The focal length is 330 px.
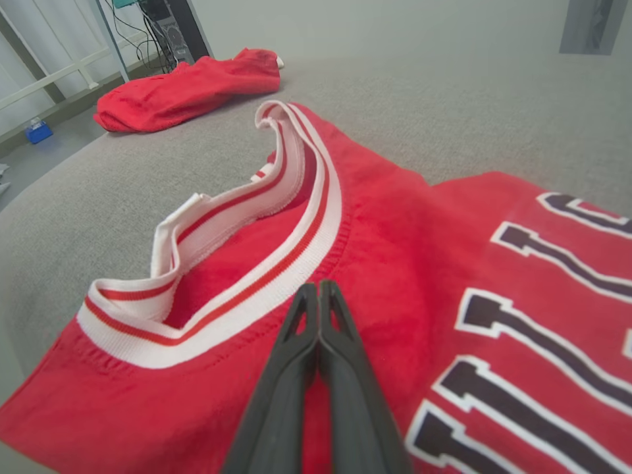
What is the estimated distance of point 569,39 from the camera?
50.4 centimetres

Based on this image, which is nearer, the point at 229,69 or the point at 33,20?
the point at 229,69

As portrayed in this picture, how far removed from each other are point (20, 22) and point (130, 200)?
2282 millimetres

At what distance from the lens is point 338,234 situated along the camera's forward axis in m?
0.128

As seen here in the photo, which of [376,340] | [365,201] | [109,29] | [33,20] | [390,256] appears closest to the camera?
[376,340]

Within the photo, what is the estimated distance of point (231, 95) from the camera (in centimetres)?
35.0

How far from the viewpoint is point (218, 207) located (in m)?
0.140

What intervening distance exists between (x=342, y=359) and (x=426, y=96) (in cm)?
23.6

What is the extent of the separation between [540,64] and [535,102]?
0.070 m

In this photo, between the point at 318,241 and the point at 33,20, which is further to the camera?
the point at 33,20

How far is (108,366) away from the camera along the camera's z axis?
0.111 m

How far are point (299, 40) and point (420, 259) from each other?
0.867 metres

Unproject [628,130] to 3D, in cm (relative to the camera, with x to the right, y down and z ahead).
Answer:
(15.9, -5.4, 16.4)

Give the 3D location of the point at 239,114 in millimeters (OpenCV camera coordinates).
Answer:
(-76, -121, 331)

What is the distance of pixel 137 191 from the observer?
27.3cm

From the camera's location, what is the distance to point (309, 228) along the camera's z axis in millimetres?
127

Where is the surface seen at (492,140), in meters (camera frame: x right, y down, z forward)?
(0.099, -0.054, 0.186)

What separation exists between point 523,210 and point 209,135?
27.3 centimetres

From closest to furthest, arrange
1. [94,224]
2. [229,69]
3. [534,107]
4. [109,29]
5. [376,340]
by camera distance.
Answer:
[376,340] < [534,107] < [94,224] < [229,69] < [109,29]

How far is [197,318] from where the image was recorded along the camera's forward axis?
0.114m

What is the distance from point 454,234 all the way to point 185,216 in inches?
4.05

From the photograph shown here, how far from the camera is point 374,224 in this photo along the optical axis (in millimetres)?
132

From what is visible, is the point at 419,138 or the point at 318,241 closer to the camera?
the point at 318,241
